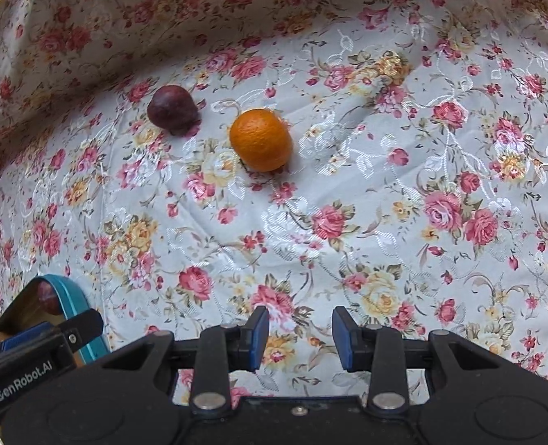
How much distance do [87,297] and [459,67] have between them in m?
0.383

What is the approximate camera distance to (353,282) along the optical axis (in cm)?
19.1

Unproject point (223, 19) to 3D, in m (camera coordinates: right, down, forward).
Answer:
(-0.050, -0.188, 0.235)

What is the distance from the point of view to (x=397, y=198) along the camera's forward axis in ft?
0.642

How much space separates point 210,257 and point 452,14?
29.5 centimetres

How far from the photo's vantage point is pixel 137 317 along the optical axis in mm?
219

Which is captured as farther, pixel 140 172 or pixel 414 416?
pixel 140 172

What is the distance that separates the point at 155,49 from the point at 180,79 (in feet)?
0.181

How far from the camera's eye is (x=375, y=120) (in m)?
0.208

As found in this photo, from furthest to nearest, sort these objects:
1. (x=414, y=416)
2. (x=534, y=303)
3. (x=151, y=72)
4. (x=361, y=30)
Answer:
(x=151, y=72) → (x=361, y=30) → (x=534, y=303) → (x=414, y=416)

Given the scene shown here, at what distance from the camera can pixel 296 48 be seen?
0.756 feet

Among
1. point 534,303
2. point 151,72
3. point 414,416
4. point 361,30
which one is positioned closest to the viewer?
point 414,416

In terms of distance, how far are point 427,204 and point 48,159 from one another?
0.375m

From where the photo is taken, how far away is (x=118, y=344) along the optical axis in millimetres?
219

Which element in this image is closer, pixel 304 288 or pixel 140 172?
pixel 304 288

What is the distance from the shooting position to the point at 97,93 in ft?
0.894

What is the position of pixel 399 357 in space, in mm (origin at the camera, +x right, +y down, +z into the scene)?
(32, 35, 70)

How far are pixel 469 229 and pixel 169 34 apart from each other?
0.303 meters

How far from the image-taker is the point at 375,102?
20.8 cm

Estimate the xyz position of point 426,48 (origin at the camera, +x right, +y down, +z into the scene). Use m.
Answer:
(0.126, -0.152, 0.206)

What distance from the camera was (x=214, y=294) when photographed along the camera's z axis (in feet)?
0.688

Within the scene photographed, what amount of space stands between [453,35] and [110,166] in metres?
0.331

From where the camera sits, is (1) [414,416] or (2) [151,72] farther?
(2) [151,72]
